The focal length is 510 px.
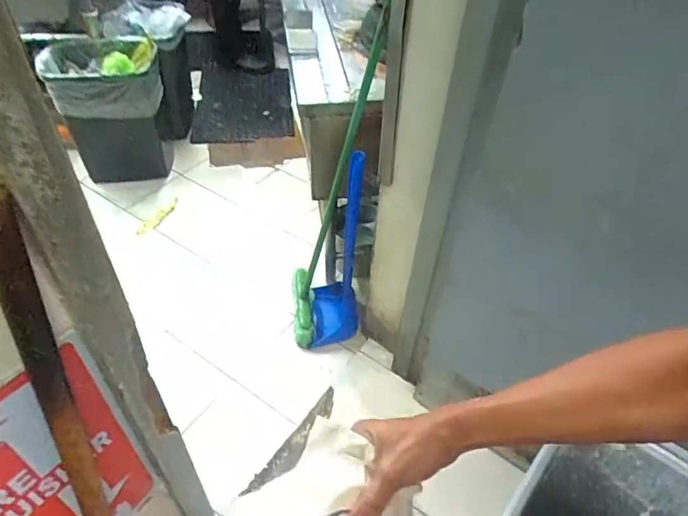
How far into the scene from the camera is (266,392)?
1.510 meters

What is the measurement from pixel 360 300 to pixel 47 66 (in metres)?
1.406

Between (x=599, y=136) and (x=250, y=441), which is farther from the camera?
(x=250, y=441)

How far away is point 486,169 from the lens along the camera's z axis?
109.6cm

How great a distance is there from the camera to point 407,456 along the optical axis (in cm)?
47.0

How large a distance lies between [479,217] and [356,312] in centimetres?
69.4

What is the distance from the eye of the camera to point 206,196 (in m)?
2.041

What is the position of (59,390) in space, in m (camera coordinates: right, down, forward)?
(-0.209, 0.098, 0.375)

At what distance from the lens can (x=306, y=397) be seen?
150.2 centimetres

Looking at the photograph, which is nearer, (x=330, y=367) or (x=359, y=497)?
(x=359, y=497)

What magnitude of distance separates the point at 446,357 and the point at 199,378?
0.720 meters

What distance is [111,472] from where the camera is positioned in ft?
1.660

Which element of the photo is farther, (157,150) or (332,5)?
(157,150)

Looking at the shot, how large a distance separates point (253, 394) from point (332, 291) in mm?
442

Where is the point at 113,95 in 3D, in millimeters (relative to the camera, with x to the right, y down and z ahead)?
(-798, -561, 1759)

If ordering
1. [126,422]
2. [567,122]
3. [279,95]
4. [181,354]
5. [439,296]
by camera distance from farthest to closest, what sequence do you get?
[279,95] → [181,354] → [439,296] → [567,122] → [126,422]

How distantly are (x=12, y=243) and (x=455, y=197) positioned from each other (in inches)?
37.94

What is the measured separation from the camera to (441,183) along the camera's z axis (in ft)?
3.656

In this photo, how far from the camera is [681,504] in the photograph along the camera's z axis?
2.775ft

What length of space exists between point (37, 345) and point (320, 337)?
1.304m

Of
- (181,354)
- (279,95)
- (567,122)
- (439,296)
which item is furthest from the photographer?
(279,95)

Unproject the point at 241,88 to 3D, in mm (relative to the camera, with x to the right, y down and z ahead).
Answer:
(-507, -840, 2523)

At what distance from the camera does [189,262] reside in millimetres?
1842
